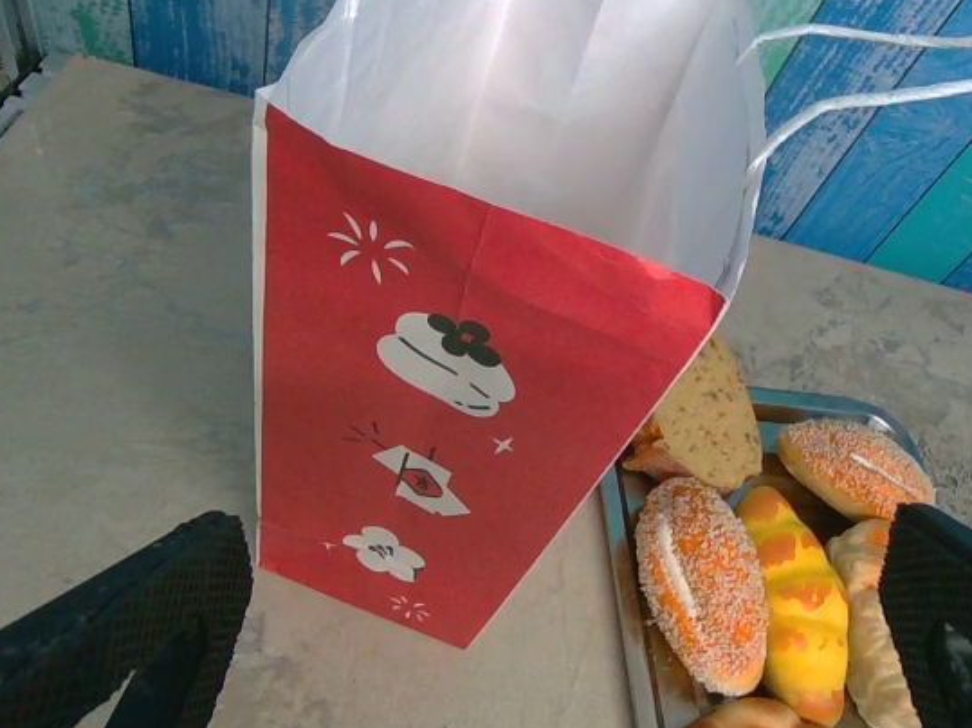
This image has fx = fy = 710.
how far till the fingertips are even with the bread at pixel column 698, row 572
7.2 inches

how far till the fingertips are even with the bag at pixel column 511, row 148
11.4 inches

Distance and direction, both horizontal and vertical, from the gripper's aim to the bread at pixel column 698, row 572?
right: 2.7 inches, then down: 8.2 inches

